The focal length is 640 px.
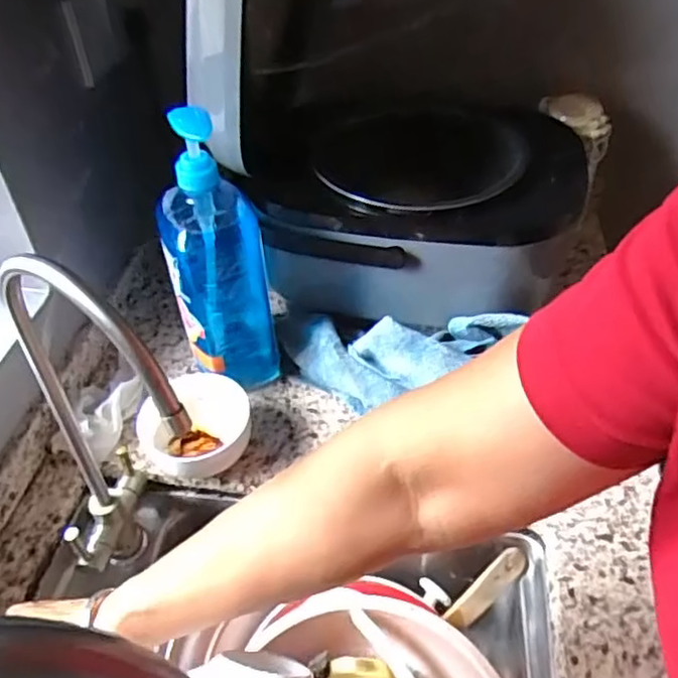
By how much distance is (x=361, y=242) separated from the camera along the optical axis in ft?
2.031

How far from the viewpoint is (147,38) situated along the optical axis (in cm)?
81.5

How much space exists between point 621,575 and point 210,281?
0.424 m

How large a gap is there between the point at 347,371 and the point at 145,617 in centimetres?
30.5

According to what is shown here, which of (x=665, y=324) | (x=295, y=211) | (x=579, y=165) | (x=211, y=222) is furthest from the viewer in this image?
(x=579, y=165)

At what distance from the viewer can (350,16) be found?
1004 mm

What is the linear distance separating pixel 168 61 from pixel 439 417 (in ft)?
2.389

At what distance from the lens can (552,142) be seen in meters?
0.723

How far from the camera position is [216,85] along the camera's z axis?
718 mm

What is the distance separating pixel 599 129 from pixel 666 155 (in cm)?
13.6

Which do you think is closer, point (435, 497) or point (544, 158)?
point (435, 497)

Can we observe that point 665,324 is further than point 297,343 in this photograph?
No

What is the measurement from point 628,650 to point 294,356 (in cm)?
39.2

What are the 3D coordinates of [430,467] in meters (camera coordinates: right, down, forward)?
(0.044, 0.062, 0.312)

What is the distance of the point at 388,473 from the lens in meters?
0.326

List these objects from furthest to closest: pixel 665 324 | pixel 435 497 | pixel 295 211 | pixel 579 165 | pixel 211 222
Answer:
pixel 579 165 > pixel 295 211 > pixel 211 222 > pixel 435 497 > pixel 665 324

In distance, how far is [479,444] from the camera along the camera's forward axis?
29.2cm

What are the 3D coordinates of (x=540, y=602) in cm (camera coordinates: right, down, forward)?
(16.9, 22.1, 55.4)

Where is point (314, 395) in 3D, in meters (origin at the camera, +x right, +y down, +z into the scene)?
(-0.025, 0.059, 0.679)

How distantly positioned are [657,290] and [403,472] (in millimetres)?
146

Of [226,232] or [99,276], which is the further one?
[99,276]

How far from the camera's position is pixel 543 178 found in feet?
2.163

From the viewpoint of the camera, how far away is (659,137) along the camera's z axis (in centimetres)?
80.6
